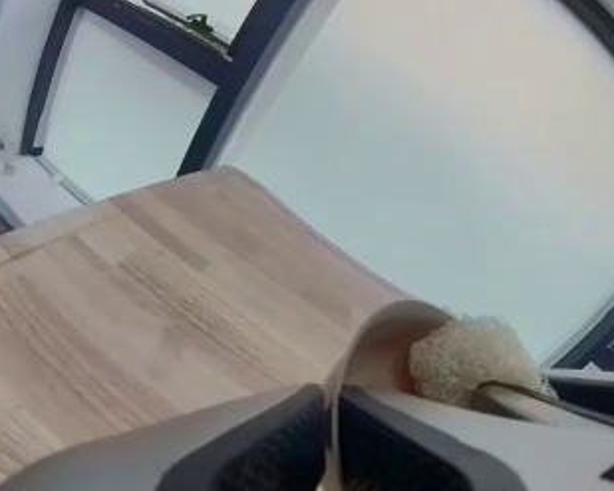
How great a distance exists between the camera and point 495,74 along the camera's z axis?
2.407 ft

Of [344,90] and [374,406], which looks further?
[344,90]

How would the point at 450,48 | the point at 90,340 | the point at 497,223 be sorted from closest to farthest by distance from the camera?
the point at 90,340 < the point at 450,48 < the point at 497,223

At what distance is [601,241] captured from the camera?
32.47 inches

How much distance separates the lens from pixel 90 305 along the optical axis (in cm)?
23.9

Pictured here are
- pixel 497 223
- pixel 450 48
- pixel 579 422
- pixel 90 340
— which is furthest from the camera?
pixel 497 223

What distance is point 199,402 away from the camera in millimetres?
234

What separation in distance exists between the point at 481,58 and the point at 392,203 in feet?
1.790

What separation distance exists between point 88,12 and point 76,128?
0.486m

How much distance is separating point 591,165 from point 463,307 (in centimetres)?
68.8

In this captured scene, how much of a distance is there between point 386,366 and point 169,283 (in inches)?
10.27

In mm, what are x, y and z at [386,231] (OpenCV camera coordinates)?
(271, -47, 995)

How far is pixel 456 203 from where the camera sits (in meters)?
0.908

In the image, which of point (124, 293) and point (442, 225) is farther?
point (442, 225)

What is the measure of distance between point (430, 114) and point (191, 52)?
783 mm

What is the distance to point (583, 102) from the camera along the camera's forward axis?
2.244ft

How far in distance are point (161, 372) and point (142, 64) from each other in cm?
111.8

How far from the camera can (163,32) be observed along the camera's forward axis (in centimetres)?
81.7

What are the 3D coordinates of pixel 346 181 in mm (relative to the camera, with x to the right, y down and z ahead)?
(130, -210, 961)

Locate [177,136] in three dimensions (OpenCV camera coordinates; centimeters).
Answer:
(-45.8, -38.1, 97.5)

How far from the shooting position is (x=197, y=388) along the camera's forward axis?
0.797 feet

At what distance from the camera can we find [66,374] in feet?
0.606

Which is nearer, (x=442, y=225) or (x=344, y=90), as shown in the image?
(x=344, y=90)
